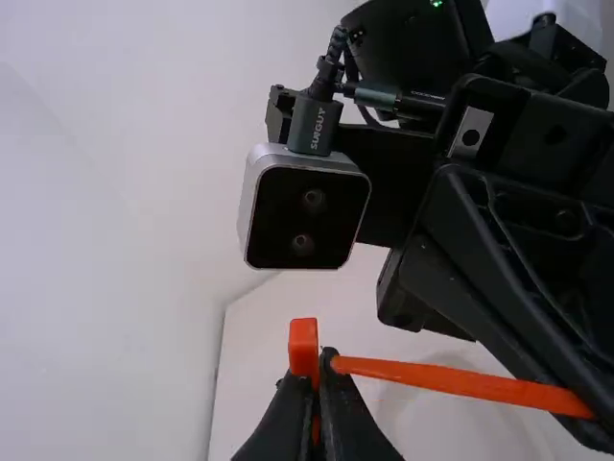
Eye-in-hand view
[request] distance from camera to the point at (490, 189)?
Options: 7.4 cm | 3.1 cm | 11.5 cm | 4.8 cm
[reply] 11.5 cm
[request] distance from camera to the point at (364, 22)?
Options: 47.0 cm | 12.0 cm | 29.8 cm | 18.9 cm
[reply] 18.9 cm
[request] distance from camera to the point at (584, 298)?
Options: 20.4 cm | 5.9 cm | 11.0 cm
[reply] 11.0 cm
